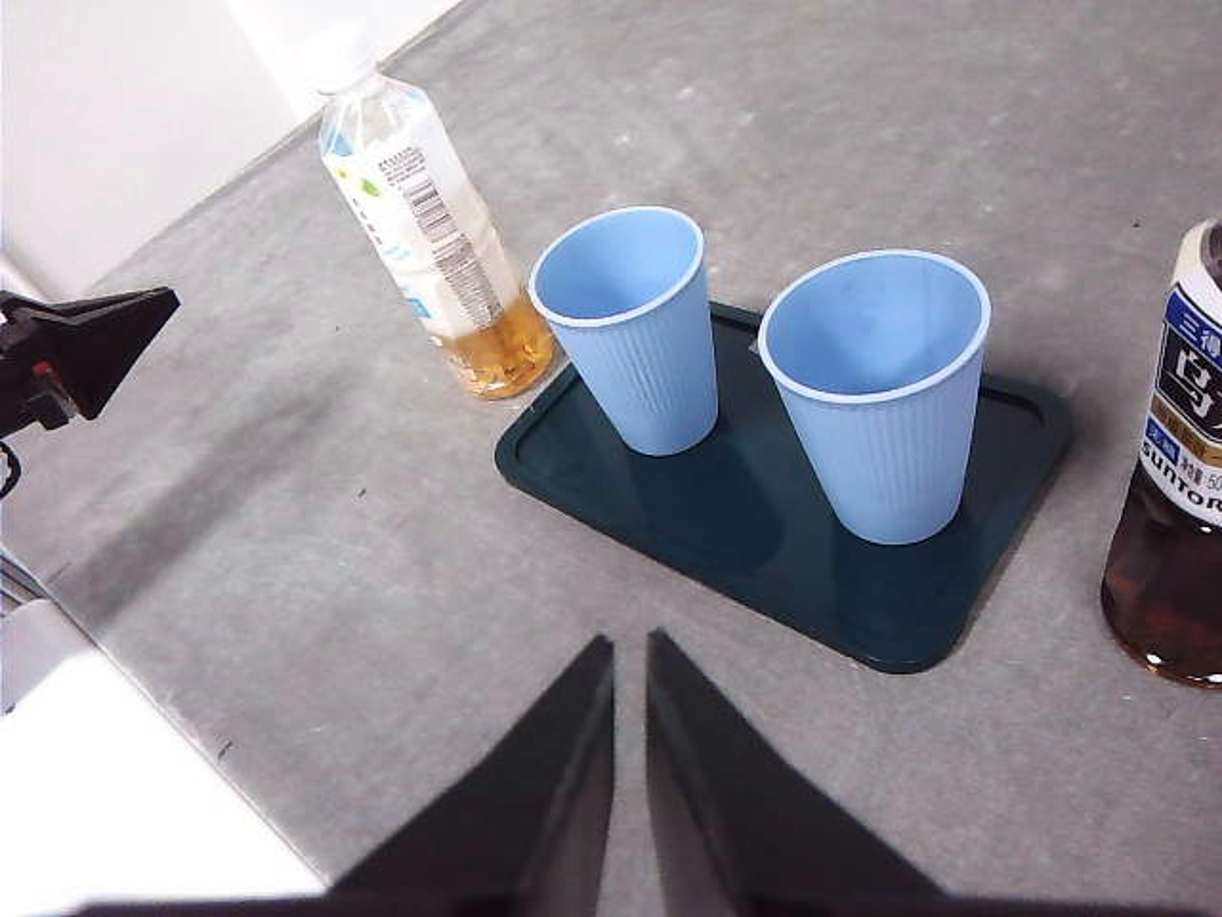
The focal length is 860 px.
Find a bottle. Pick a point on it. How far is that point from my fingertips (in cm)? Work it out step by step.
Where the fingertips would meet: at (633, 662), depth ~ 12.3 cm
Bottle: at (396, 170), depth ~ 41.7 cm
Ahead = object depth - fingertip depth = 41.7 - 12.3 = 29.4 cm
Right of the fingertips ~ -11.2 cm
Down from the fingertips ~ -16.7 cm
Total distance = sqrt(ahead**2 + right**2 + down**2) = sqrt(29.4**2 + (-11.2)**2 + (-16.7)**2) = 35.6 cm
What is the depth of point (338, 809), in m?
0.383
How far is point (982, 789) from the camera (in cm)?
31.1
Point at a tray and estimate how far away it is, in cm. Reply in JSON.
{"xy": [732, 511], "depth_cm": 41.8}
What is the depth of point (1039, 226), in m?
0.483
